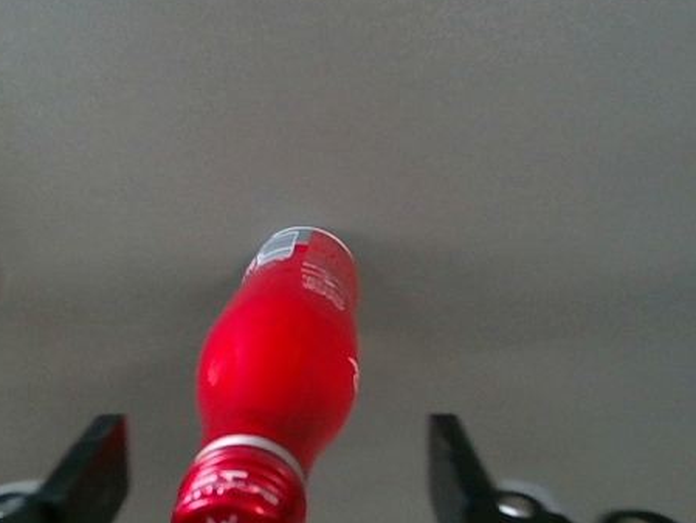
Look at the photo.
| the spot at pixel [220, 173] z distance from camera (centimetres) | 27.4 |
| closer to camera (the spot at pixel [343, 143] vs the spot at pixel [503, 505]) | spot at pixel [503, 505] |
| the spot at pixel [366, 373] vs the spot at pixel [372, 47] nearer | spot at pixel [372, 47] |
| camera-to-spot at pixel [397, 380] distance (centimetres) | 30.4 |
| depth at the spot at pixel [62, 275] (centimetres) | 28.4 |
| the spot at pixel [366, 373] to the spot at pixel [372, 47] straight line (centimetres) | 15.6 |
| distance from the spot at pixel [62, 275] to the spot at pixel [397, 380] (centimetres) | 17.3 |
